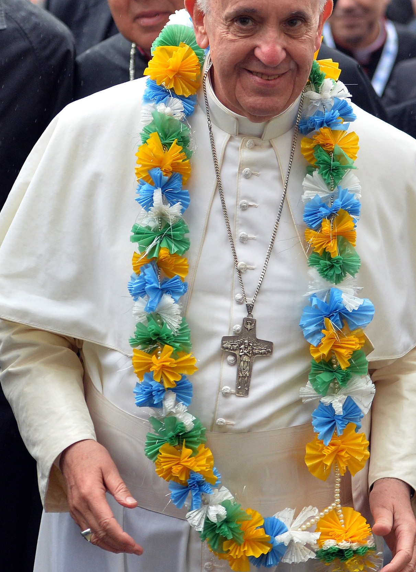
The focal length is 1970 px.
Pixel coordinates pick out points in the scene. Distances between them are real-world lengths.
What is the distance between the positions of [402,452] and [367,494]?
1.08 ft

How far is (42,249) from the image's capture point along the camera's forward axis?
17.6 ft

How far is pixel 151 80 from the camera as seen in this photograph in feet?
17.8

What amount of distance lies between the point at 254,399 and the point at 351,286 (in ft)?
1.29

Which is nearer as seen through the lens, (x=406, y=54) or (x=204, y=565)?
(x=204, y=565)

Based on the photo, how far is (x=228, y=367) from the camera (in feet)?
16.8

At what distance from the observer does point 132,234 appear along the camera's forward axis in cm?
520

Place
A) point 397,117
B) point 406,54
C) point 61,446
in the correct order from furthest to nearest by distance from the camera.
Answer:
point 406,54
point 397,117
point 61,446

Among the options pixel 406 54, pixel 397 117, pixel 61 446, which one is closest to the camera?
pixel 61 446

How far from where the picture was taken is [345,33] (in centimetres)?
1234

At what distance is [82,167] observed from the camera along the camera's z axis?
5.41 metres

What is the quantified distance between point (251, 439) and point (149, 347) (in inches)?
15.8

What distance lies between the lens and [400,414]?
17.8ft

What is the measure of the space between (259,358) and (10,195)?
3.05 ft

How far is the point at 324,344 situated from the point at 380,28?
25.3ft

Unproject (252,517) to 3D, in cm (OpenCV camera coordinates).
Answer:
(11, 60, 509)

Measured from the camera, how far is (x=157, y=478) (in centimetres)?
531

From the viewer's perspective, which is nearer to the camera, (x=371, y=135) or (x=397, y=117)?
(x=371, y=135)

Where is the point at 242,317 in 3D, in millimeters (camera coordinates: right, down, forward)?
(90, 84, 5180)

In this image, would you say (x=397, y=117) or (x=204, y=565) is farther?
(x=397, y=117)

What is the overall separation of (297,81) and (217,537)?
1.18 m

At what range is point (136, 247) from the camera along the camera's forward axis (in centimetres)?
526

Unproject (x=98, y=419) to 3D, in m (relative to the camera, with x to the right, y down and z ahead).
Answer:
(-0.30, 0.37, 5.46)
